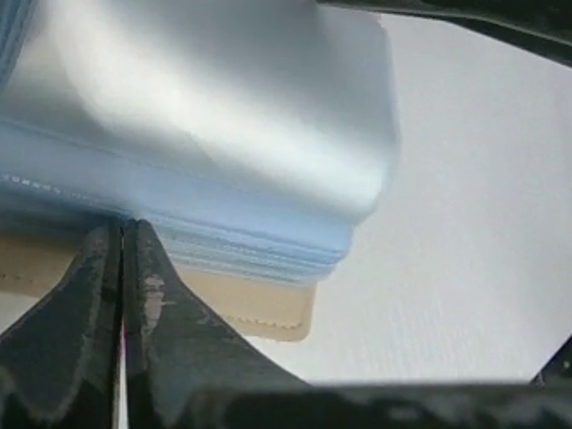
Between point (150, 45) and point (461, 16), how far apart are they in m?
0.055

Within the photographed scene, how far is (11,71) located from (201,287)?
2.92 inches

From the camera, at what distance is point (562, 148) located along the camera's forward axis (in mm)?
294

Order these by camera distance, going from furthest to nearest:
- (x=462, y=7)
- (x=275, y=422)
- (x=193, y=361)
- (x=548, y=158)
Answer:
1. (x=548, y=158)
2. (x=462, y=7)
3. (x=193, y=361)
4. (x=275, y=422)

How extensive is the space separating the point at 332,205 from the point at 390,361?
83 mm

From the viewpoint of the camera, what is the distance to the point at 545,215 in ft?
0.957

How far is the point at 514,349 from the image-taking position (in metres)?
0.288

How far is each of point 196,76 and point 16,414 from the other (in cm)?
10.9

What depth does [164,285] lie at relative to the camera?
10.5 centimetres

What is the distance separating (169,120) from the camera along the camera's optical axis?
0.137m

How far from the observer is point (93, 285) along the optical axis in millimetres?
103

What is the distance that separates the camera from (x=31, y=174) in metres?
0.128

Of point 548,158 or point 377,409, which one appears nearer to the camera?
point 377,409

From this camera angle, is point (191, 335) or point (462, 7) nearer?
point (191, 335)

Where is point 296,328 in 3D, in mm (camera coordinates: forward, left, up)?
(202, -2, -30)

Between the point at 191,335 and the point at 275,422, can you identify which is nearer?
the point at 275,422

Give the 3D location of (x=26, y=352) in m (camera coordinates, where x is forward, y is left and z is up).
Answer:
(0.080, 0.029, -0.016)

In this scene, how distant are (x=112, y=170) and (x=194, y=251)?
0.032 meters

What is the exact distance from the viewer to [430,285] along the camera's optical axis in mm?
246

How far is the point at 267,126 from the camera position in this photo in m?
0.150

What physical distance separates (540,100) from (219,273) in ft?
0.513

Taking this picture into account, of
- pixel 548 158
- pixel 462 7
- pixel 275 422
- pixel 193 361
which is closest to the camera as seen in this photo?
pixel 275 422

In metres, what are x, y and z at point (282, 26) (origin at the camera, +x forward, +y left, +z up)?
(0.154, 0.001, 0.039)
